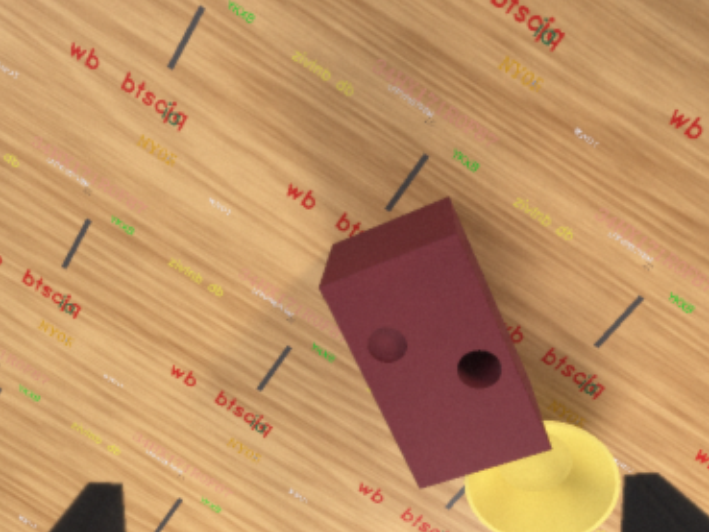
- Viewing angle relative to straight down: 21°
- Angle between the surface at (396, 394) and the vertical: 90°
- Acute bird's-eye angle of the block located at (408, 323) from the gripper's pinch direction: 65°
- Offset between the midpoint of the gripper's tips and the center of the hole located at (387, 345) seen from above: 3.4 in
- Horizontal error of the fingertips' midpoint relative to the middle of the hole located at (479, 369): 4.3 in
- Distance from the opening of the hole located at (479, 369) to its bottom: 1.3 in
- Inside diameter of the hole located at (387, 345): 0.9 in
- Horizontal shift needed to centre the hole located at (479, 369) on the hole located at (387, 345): 2.0 in
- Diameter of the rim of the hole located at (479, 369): 0.9 in
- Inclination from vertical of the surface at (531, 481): 89°
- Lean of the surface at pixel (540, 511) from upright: 42°
